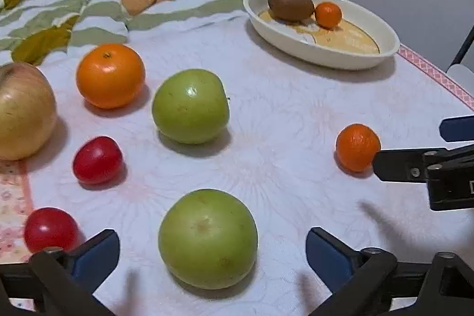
Width of the green apple at (x=207, y=234) greater than 2 cm?
Yep

What is the distance between the camera and the green apple at (x=207, y=234)? Answer in cm. Number only.
15.2

Depth reading at the plate? Answer in cm. Number only.
33.0

Estimate the distance that separates the plate at (x=272, y=32) and the green apple at (x=207, y=234). Answer in cm. Number only.
25.0

